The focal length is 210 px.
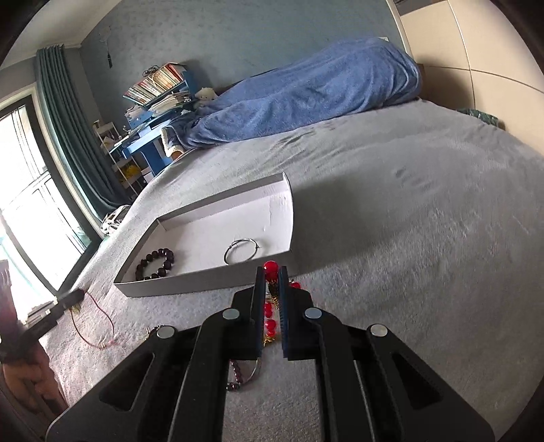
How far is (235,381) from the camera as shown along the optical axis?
0.138 meters

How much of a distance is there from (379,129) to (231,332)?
62.9 cm

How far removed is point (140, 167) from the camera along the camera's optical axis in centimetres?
198.6

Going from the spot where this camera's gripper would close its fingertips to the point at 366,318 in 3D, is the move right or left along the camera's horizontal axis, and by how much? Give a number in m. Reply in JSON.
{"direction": "right", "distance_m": 0.080}

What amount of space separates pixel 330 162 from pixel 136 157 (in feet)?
7.476

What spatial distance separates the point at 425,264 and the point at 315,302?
0.116 m

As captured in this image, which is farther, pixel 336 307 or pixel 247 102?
pixel 247 102

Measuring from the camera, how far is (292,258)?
20.0cm

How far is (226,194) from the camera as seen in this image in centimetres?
37.5

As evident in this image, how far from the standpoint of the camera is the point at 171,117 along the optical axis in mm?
1277

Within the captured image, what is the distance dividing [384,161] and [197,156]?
2.899 ft

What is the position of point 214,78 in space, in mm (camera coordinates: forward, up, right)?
(1456, 1257, -477)

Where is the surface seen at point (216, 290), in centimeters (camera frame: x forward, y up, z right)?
(23.7, -8.0, -6.3)

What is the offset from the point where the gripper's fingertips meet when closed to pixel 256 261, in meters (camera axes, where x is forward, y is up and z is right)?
(0.072, -0.001, -0.013)

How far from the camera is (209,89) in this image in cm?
144.7

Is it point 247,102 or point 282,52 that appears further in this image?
point 282,52

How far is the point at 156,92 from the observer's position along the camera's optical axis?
1.369 m

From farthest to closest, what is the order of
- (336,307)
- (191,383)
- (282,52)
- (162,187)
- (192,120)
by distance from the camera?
1. (282,52)
2. (192,120)
3. (162,187)
4. (336,307)
5. (191,383)

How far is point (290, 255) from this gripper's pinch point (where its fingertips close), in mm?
71

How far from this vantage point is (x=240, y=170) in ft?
1.852

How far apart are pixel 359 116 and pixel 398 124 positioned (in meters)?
0.233

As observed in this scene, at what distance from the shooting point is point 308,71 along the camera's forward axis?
877mm

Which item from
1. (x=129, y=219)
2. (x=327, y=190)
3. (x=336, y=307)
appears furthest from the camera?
(x=129, y=219)

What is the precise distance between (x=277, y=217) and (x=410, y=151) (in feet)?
1.038

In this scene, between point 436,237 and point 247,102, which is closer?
point 436,237

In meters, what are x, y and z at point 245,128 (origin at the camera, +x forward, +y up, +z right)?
(0.951, 0.465, -0.114)

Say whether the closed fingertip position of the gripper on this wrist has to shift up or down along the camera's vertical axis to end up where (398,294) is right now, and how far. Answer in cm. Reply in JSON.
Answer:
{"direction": "down", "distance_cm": 2.7}
